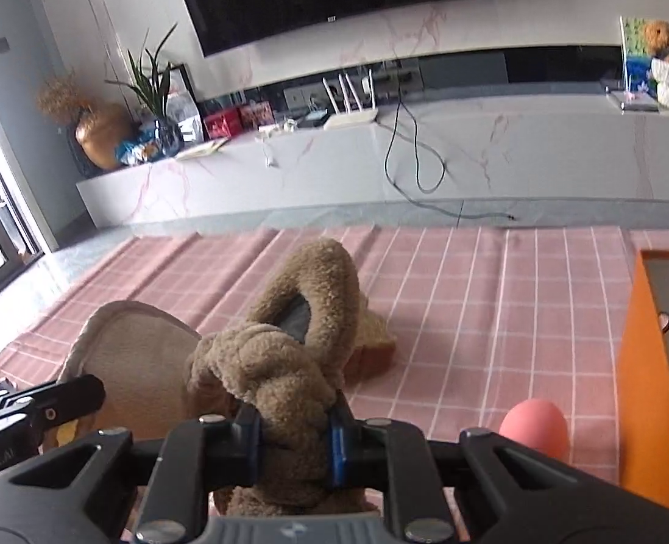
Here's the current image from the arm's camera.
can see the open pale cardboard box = no
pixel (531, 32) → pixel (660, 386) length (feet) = 5.1
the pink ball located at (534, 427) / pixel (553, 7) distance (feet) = 5.1
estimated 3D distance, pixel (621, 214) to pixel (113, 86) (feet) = 7.9
